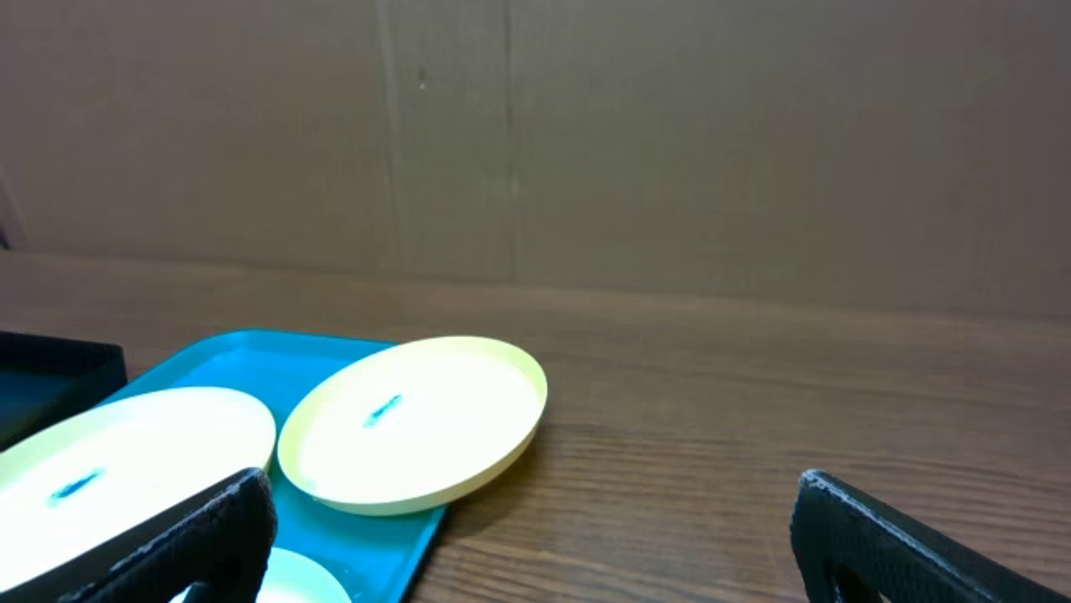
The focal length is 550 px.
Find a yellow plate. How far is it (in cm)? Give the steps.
Location: (414, 426)
Edge pixels: (279, 460), (545, 393)
Apparent size = sqrt((545 - 279)**2 + (460 - 393)**2) = 274 px
True size ~ 17.8 cm
Distance = focal length * true size / apparent size = 550 * 17.8 / 274 = 35.7 cm
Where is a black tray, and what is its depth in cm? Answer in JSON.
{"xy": [51, 362], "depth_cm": 47.4}
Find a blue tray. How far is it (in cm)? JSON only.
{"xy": [265, 362], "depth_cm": 49.5}
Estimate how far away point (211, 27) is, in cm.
62.7
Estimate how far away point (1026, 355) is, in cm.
47.8
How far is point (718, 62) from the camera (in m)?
0.513
